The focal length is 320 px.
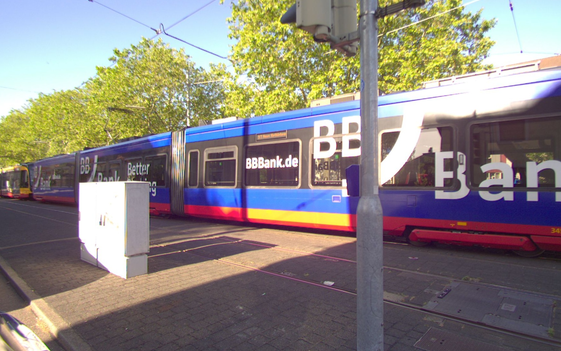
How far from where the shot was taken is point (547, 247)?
5.32 metres

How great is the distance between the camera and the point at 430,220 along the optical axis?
637cm

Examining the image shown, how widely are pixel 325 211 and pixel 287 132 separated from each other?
231 centimetres

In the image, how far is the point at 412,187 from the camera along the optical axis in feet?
21.7

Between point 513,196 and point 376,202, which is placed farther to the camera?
point 376,202

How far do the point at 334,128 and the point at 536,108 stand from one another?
150 inches

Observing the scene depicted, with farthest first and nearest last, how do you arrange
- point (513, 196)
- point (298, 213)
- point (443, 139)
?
1. point (298, 213)
2. point (443, 139)
3. point (513, 196)

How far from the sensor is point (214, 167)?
1018 centimetres

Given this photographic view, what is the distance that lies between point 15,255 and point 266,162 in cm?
584

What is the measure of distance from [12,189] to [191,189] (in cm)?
3151

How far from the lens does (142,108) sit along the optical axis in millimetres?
29314

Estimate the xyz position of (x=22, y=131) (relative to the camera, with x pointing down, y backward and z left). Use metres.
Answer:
(-7.73, -58.73, 46.78)

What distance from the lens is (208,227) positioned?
10127 millimetres

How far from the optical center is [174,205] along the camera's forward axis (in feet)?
37.6

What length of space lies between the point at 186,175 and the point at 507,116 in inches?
362

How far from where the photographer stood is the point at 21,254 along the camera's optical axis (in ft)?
21.4

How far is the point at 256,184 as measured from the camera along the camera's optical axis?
905 centimetres

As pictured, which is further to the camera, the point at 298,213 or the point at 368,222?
the point at 298,213

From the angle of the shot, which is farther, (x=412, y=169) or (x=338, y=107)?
(x=338, y=107)

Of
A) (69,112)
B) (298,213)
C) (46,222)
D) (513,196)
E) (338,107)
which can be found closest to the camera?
(513,196)

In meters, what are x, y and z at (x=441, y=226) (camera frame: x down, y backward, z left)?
(0.98, -6.31, -3.18)

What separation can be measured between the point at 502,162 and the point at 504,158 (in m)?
0.07

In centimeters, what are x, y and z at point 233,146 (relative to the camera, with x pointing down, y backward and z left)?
(-85, -978, 143)
